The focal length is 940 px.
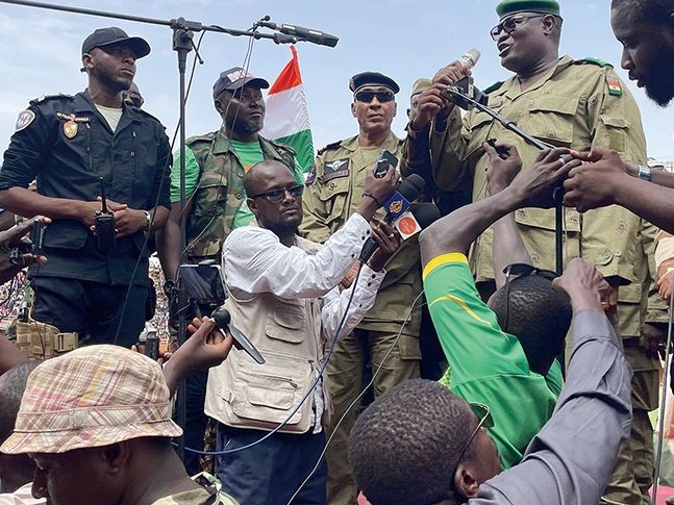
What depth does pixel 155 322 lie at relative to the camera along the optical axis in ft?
31.1

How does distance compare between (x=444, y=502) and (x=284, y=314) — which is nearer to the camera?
(x=444, y=502)

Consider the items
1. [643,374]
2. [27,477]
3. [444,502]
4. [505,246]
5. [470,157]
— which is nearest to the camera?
[444,502]

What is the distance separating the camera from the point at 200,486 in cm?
215

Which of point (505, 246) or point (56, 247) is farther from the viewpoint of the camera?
point (56, 247)

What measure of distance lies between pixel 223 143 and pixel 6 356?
307cm

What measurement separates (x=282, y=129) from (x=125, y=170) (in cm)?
184

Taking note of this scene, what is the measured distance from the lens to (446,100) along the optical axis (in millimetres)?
4617

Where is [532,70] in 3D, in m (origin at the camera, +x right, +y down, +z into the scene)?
(1.01, -0.94, 4.79)

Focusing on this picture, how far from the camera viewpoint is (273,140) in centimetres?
690

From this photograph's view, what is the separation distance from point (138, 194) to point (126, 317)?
2.34 feet

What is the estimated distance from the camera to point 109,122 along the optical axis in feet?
18.1

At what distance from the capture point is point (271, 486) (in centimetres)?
461

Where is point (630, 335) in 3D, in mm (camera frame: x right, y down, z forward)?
(1266, 359, 4057)

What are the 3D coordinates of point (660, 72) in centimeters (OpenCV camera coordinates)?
(104, -58, 299)

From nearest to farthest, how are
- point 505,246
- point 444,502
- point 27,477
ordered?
point 444,502 → point 27,477 → point 505,246

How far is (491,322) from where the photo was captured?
2.33m

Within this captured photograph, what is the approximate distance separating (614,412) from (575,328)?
266mm

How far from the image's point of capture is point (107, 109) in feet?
18.4

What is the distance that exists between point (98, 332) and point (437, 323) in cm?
320

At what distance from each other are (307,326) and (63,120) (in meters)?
1.83

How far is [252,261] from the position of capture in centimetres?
468

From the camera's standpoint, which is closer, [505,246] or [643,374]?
[505,246]
